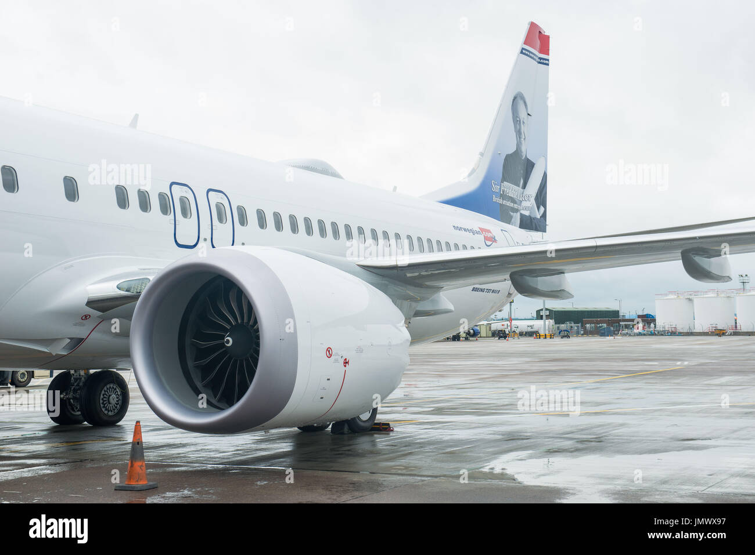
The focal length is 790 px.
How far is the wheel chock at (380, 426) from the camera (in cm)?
1067.2
